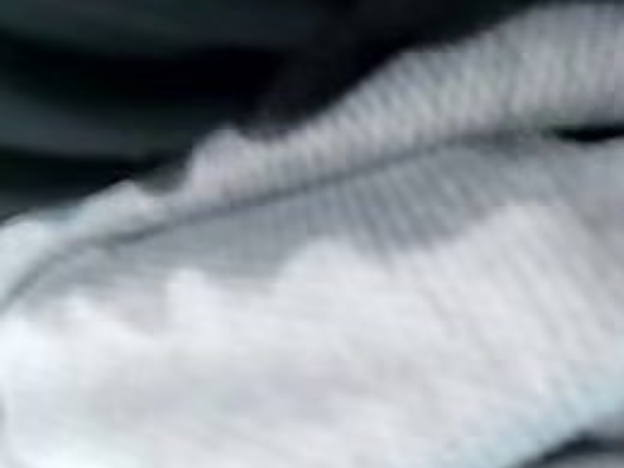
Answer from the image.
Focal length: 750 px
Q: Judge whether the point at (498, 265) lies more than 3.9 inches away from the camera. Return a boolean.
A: False
